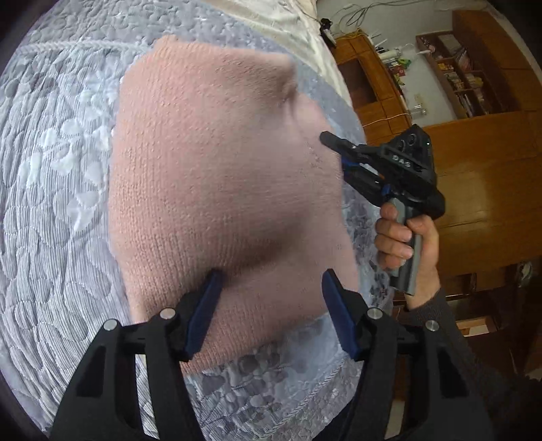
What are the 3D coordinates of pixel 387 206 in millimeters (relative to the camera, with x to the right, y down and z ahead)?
(142, -20, 229)

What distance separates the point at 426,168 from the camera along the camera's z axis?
0.592ft

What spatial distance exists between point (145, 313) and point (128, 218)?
56 millimetres

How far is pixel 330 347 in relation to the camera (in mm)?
268

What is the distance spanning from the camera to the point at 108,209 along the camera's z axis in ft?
0.354

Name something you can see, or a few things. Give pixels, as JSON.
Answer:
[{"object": "dark sleeve", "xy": [447, 342]}, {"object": "grey quilted bedspread", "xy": [50, 190]}]

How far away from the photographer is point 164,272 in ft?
0.334

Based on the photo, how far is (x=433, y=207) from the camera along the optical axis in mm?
199

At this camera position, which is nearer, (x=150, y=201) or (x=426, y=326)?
(x=426, y=326)

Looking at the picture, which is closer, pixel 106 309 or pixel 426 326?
pixel 426 326

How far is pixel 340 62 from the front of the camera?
1463mm

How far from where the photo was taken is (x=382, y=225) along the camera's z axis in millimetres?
237

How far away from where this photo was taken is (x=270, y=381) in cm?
17.7

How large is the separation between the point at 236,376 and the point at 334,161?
241mm

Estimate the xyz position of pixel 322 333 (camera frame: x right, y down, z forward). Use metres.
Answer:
(0.070, 0.154, 0.256)

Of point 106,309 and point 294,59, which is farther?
point 294,59

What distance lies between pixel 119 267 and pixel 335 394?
0.403m

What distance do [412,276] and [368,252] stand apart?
0.231 metres
